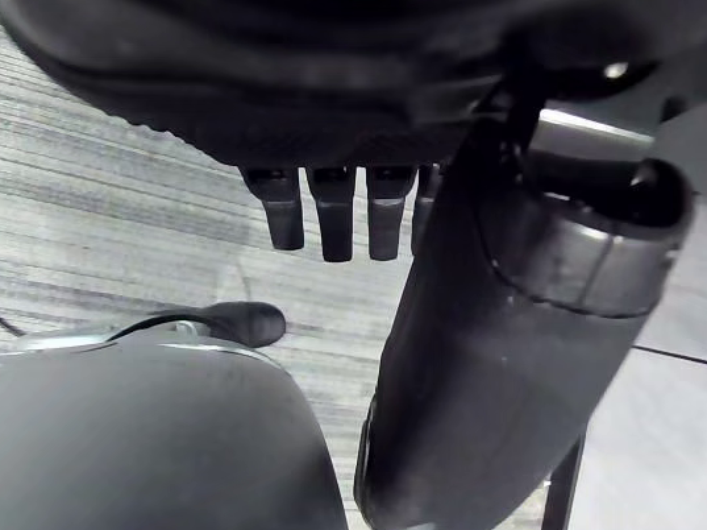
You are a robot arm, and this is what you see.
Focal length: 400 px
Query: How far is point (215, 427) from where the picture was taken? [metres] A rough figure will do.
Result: ~0.12m
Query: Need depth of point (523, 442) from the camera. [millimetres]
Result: ~58mm
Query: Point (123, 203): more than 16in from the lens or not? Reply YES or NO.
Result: YES
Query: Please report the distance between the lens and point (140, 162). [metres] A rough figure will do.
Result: ~0.58m
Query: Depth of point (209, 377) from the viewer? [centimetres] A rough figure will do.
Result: ~14cm
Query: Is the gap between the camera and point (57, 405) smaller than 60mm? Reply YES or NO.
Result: NO
